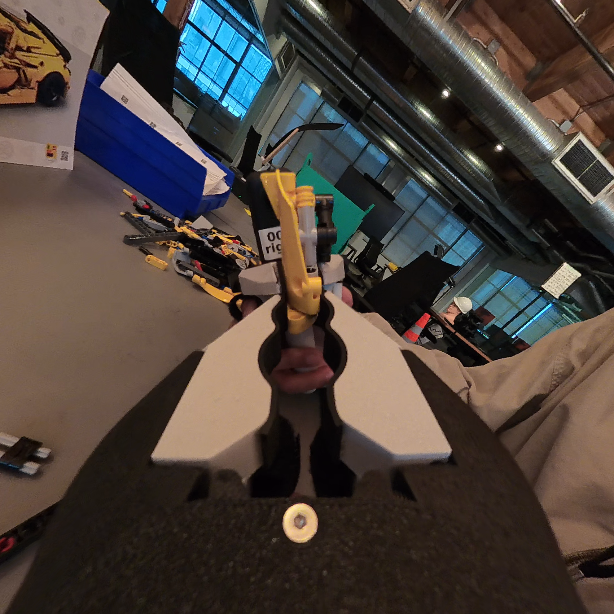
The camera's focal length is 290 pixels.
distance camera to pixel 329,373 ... 0.24 meters
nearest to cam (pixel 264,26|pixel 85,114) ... Pixel 85,114
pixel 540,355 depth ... 0.36 meters
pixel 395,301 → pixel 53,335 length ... 1.35 meters
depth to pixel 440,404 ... 0.08 meters
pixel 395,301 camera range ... 1.41 meters
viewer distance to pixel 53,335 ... 0.20 meters
